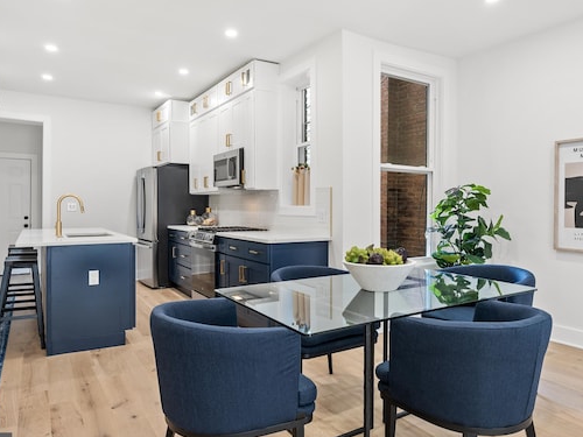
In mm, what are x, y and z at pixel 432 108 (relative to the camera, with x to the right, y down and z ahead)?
(1474, -1150, 4472)

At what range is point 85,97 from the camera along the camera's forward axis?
6.31 m

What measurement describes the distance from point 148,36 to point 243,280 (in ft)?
7.98

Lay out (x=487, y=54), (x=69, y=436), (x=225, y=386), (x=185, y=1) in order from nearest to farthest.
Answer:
(x=225, y=386) → (x=69, y=436) → (x=185, y=1) → (x=487, y=54)

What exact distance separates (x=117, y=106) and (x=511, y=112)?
218 inches

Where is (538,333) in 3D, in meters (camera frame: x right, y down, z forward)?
(0.86, 0.40, 1.50)

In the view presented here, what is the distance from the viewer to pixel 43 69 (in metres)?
5.06

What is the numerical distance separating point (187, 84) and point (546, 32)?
159 inches

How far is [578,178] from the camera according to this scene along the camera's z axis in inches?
137

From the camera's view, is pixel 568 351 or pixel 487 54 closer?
pixel 568 351

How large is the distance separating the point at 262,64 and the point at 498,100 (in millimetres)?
2406

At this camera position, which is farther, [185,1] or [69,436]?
[185,1]

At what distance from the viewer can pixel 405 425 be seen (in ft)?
7.48

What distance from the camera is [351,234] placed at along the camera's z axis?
3.82 metres

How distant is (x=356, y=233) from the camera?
3.85 metres

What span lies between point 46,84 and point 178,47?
8.22 feet

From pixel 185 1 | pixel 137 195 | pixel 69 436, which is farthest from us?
pixel 137 195

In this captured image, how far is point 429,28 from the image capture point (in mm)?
3715

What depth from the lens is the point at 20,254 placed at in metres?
4.16

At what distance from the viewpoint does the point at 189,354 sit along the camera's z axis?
1.43 meters

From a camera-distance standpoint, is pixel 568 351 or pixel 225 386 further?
pixel 568 351

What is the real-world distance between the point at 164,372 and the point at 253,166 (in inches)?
130

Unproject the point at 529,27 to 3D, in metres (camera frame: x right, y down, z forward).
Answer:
(2.05, -1.65, 3.64)
